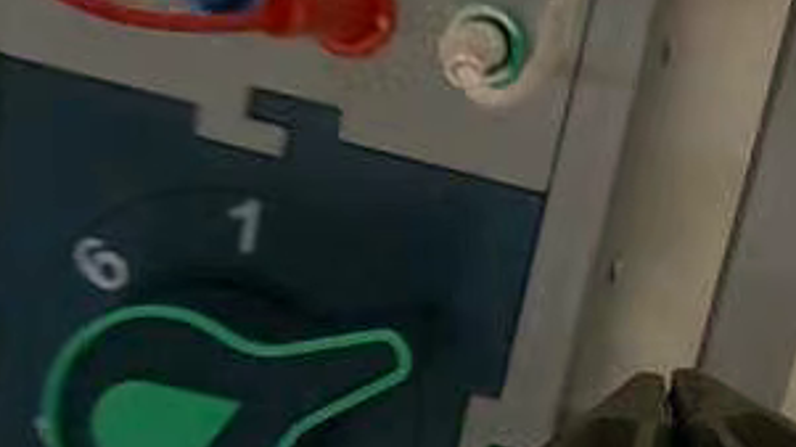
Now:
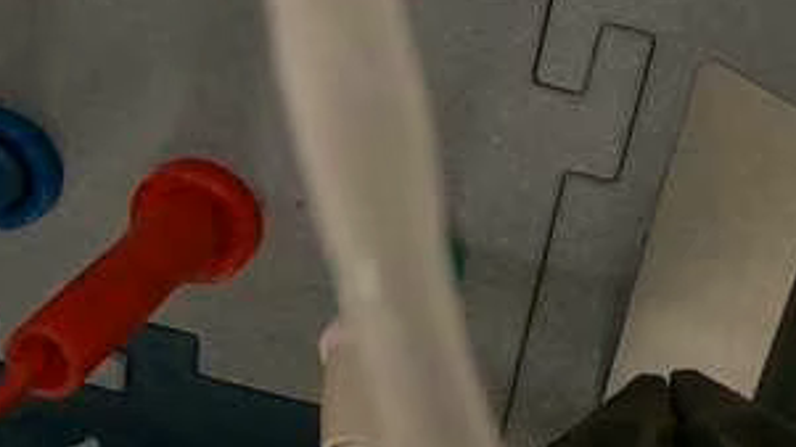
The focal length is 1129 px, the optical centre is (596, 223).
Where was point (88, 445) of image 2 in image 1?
[249, 205]
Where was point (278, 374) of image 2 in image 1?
[399, 139]
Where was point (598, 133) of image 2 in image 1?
out of view
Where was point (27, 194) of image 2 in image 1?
out of view
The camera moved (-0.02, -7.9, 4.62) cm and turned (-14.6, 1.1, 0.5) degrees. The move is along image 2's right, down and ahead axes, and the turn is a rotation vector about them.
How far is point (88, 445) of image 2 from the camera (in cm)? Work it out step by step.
Same point in image 1: (249, 205)
Lens distortion: small
Corrected for the turn = (249, 205) rotated by (14.6, -1.1, -0.5) degrees = (210, -88)
Parallax in y = -88 - 445 = -533 px
Pixels from centre = -88 - 223 = -311 px
Depth = (focal length × move down - pixels from centre × move ahead) / parallax = (1129 × (-7.9) - (-311) × 4.62) / (-533) = (-8919.1 - (-1436.82)) / (-533) = -7482.28 / (-533) = 14.0 cm
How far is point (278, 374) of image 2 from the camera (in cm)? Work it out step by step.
Same point in image 1: (399, 139)
Lens distortion: small
Corrected for the turn = (399, 139) rotated by (14.6, -1.1, -0.5) degrees = (363, -161)
Parallax in y = -161 - 374 = -535 px
Pixels from centre = -161 - 223 = -384 px
Depth = (focal length × move down - pixels from centre × move ahead) / parallax = (1129 × (-7.9) - (-384) × 4.62) / (-535) = (-8919.1 - (-1774.08)) / (-535) = -7145.02 / (-535) = 13.4 cm
